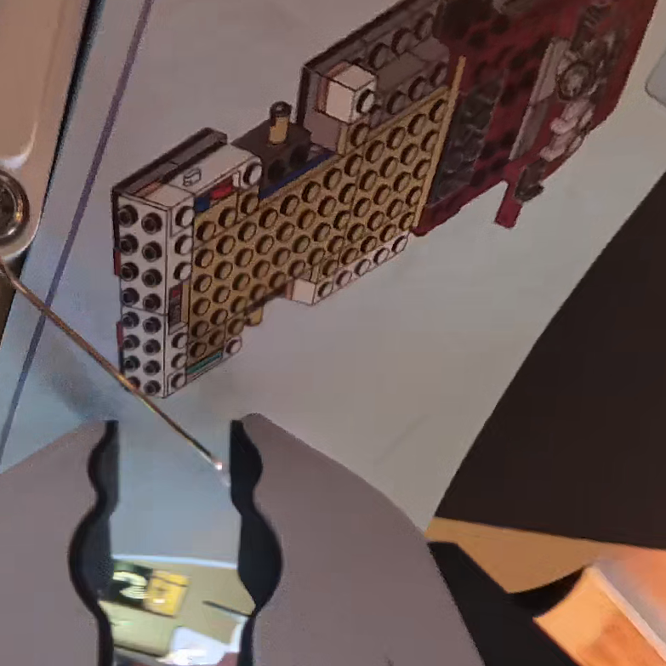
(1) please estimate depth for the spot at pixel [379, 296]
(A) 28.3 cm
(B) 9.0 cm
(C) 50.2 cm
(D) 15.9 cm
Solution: (D)
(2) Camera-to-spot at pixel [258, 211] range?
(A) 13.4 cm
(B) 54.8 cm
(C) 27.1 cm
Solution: (A)
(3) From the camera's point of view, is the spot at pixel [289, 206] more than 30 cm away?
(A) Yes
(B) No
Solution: (B)
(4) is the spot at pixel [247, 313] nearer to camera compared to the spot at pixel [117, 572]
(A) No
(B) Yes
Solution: (B)
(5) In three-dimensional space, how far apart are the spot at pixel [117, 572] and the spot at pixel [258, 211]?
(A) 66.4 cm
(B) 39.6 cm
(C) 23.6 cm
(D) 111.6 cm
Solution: (B)
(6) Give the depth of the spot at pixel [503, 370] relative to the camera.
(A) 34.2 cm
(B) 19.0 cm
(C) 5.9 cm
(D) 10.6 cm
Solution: (B)
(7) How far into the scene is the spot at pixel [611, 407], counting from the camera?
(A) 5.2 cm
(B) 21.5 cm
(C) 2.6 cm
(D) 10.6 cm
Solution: (B)
